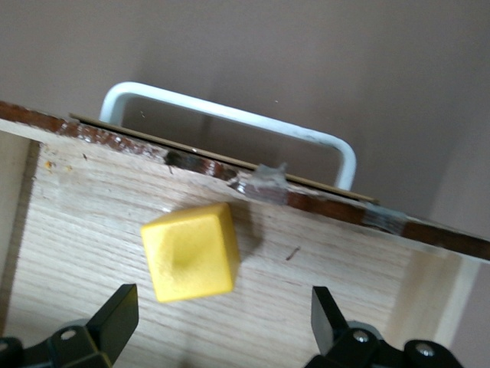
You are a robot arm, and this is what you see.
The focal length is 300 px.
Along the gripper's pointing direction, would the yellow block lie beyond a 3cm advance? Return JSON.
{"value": false}
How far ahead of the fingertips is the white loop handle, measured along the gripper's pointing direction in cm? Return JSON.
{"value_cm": 4.1}
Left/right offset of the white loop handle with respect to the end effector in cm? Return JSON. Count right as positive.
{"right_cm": -6.9}
